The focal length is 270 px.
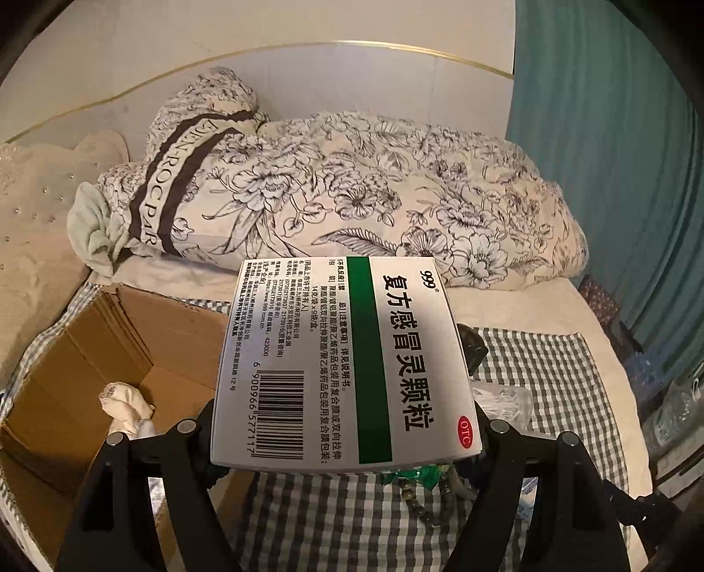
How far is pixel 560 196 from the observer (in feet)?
1.677

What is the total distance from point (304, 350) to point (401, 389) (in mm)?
30

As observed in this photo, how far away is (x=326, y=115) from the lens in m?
0.587

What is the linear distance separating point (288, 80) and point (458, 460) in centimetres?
124.6

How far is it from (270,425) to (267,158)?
0.498 metres

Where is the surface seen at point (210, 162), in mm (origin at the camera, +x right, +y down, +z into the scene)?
(-241, -257, 409)

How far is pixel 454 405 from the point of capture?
0.227 feet

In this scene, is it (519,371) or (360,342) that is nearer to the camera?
(360,342)

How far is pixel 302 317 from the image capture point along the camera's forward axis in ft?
0.278

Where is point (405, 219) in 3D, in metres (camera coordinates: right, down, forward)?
(0.108, -0.140, 0.437)

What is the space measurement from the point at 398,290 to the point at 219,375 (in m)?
0.065

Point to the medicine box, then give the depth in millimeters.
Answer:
(343, 365), 76 millimeters

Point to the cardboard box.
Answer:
[88,352]

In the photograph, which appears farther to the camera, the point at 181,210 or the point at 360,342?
the point at 181,210

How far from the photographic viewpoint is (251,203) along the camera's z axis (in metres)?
0.411

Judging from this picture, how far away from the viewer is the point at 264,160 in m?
0.434

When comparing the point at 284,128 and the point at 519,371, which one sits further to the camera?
the point at 284,128

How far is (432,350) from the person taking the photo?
79 mm

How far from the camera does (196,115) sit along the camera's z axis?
17.65 inches
